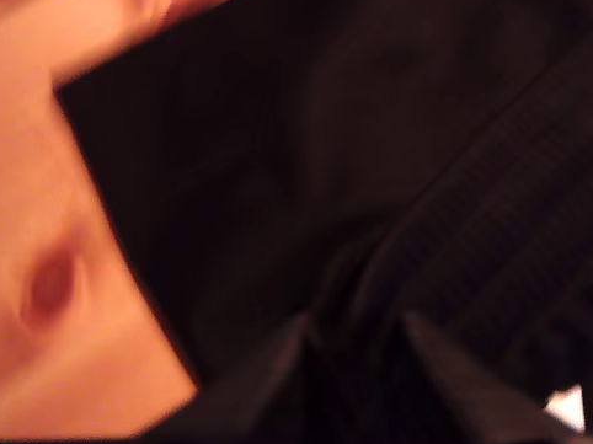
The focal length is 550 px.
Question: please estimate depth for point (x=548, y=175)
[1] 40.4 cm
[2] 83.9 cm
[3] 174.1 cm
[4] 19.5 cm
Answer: 4

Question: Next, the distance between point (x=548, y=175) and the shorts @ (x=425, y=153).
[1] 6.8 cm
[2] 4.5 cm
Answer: 2

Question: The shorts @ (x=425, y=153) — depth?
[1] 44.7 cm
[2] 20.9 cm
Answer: 2

